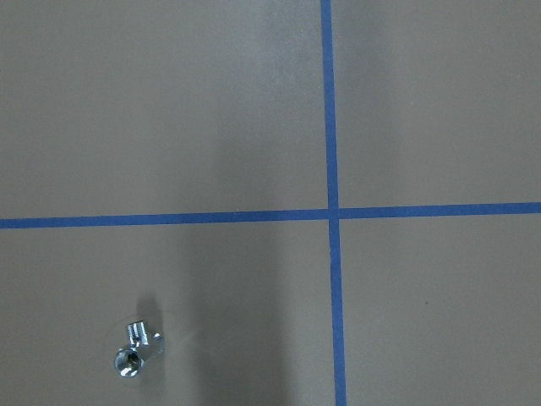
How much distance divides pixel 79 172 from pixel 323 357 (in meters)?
0.306

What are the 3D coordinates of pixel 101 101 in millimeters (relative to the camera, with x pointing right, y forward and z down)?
(-176, 404, -104)

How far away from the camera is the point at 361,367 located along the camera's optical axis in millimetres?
365

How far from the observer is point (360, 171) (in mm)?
377

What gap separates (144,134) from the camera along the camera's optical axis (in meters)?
0.398

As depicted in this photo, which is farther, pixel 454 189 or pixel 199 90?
pixel 199 90

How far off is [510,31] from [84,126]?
433 mm

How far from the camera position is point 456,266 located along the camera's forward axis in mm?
363

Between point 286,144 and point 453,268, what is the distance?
0.196 metres

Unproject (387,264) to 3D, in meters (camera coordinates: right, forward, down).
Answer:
(0.111, 0.369, 0.059)

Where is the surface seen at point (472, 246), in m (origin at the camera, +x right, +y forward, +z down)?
(0.188, 0.363, 0.042)

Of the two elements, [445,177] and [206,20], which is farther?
[206,20]

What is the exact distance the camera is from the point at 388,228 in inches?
14.60

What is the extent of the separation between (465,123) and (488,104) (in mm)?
28

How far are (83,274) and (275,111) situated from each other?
0.255 meters

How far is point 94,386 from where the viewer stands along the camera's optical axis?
38.6 cm

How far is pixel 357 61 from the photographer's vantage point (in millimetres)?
383

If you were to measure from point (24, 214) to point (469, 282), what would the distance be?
0.447 metres

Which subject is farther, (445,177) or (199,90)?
(199,90)

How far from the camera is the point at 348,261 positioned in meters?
0.372

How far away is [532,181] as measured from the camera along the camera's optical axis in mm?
362
